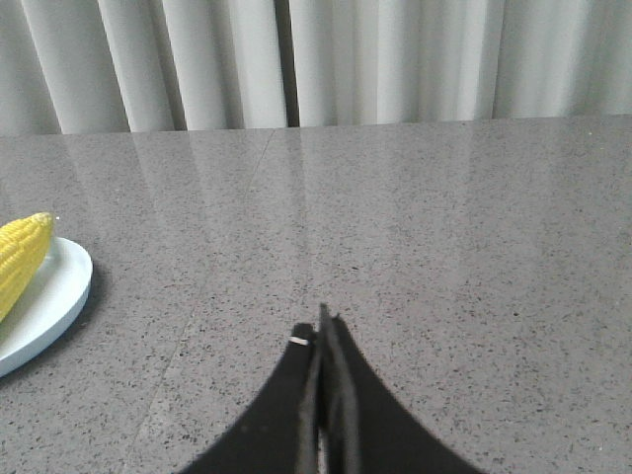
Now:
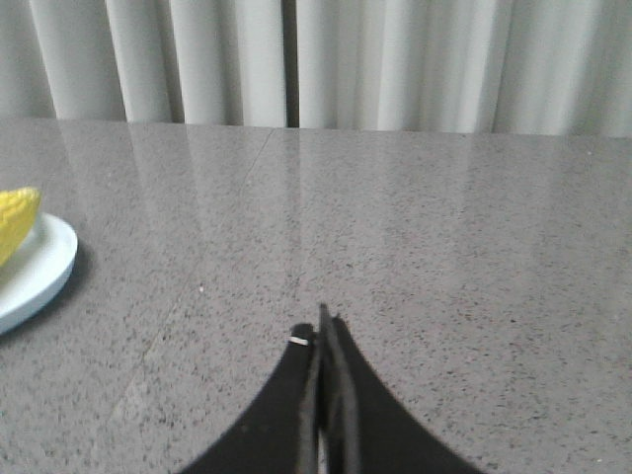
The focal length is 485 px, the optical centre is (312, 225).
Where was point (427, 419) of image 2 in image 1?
[435, 418]
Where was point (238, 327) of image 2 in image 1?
[251, 338]
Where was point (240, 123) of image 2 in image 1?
[241, 127]
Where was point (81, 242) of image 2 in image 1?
[95, 262]
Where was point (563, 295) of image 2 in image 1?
[565, 285]
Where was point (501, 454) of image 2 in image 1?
[506, 449]
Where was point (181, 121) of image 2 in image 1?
[183, 129]
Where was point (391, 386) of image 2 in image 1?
[399, 388]
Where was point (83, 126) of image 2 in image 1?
[88, 141]
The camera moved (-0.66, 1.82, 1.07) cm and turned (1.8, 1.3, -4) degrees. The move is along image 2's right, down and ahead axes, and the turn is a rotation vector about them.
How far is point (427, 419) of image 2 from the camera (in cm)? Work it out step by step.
Same point in image 1: (435, 418)
Lens distortion: small
Corrected for the turn = (435, 418) rotated by (-1.8, -1.3, 4) degrees = (411, 443)
Shift in y = 443 - 419 = 24 px
Pixels from centre = 443 - 225 = 218 px
Depth = (focal length × move down - pixels from centre × move ahead) / shift = (485 × 1.82 - 218 × 1.07) / 24 = (882.7 - 233.26) / 24 = 649.44 / 24 = 27.1 cm
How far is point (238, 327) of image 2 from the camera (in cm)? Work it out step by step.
Same point in image 1: (251, 338)
Lens distortion: small
Corrected for the turn = (251, 338) rotated by (-1.8, -1.3, 4) degrees = (231, 350)
Shift in y = 350 - 327 = 23 px
Pixels from centre = 350 - 225 = 125 px
Depth = (focal length × move down - pixels from centre × move ahead) / shift = (485 × 1.82 - 125 × 1.07) / 23 = (882.7 - 133.75) / 23 = 748.95 / 23 = 32.6 cm
